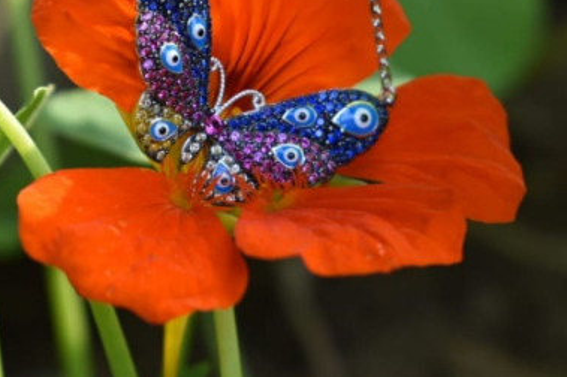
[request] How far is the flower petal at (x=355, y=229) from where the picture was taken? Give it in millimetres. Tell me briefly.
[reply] From the lens, the flower petal at (x=355, y=229) is about 188 millimetres away.
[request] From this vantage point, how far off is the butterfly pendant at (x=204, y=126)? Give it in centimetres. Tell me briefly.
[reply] In this image, the depth of the butterfly pendant at (x=204, y=126) is roughly 20.7 centimetres.
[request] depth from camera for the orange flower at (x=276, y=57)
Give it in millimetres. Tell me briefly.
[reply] The orange flower at (x=276, y=57) has a depth from the camera of 217 millimetres.
